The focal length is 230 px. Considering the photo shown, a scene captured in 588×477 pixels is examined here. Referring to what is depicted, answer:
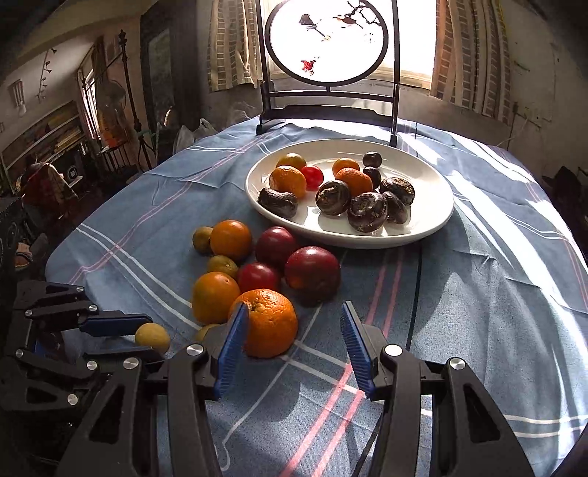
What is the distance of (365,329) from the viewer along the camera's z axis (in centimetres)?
9.3

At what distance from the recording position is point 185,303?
176mm

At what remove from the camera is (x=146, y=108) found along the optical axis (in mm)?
1352

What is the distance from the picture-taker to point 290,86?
1101 millimetres

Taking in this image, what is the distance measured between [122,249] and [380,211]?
31.5cm

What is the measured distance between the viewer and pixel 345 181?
237mm

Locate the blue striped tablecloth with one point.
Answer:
[495,293]

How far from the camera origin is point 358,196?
22.1cm

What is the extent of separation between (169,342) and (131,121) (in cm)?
248.8

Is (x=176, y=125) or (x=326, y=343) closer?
(x=326, y=343)

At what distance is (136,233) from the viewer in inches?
10.17

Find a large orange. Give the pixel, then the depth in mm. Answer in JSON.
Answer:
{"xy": [269, 322], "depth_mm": 126}

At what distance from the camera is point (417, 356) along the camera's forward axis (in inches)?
5.09

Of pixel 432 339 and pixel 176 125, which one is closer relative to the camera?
pixel 432 339

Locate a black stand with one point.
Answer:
(327,40)

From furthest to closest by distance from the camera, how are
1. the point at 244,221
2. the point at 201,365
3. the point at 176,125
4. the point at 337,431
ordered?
the point at 176,125 → the point at 244,221 → the point at 337,431 → the point at 201,365

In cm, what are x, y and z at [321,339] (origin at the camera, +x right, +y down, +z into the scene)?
(1.8, 6.3, 14.8)

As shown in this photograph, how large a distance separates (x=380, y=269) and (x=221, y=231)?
0.15 m

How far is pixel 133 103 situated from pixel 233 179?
217.1 centimetres

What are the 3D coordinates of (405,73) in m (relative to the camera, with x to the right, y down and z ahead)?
(0.572, -0.918, 0.802)
